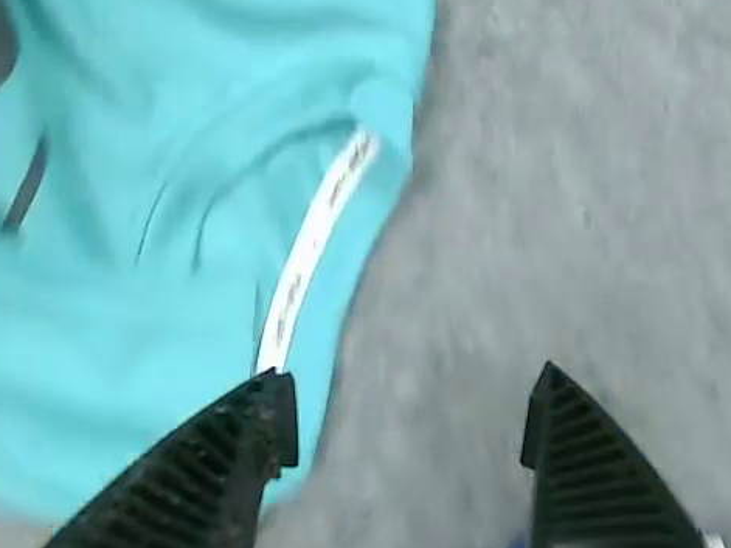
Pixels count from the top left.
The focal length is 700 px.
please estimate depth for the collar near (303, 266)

Roughly 9.6 inches.

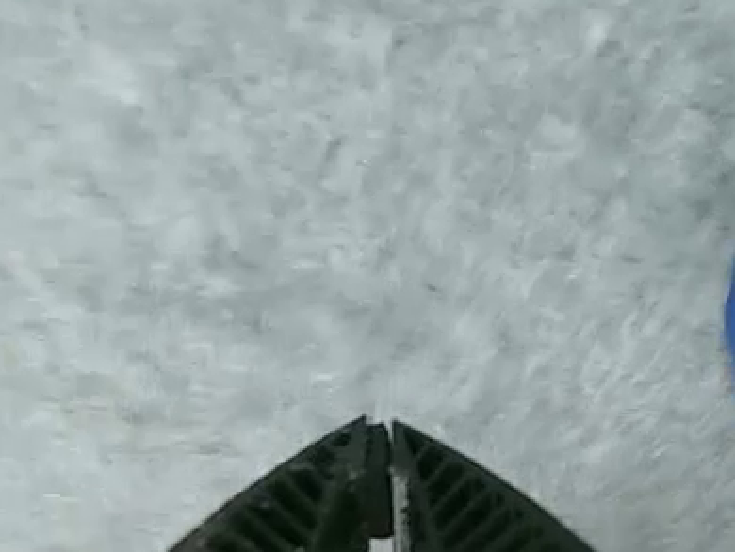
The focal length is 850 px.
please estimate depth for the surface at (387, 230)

Roughly 8.7 inches.

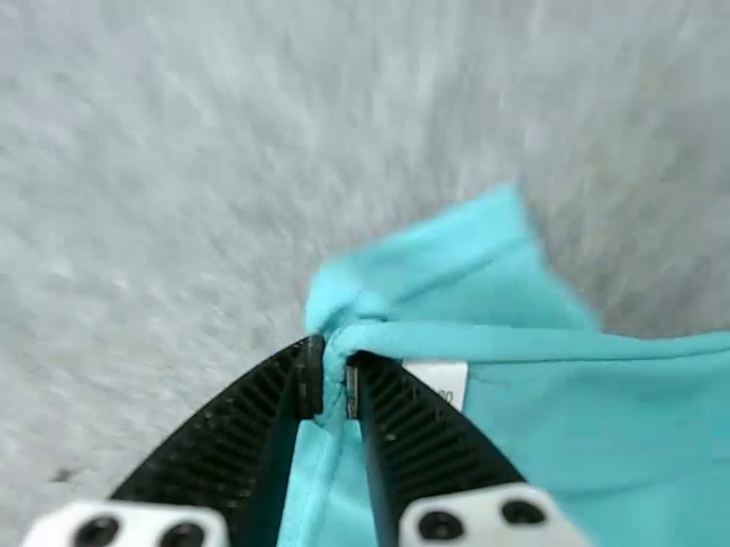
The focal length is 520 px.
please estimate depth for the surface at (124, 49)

Roughly 8.1 inches.

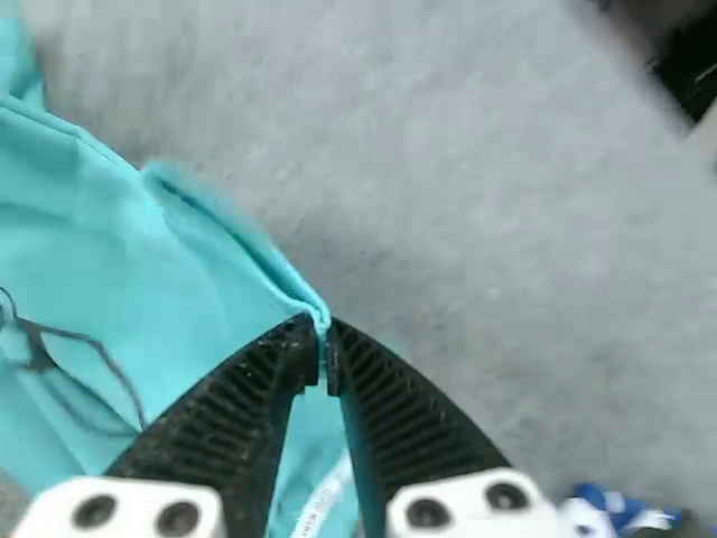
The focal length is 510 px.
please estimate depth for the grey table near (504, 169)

Roughly 12.2 inches.

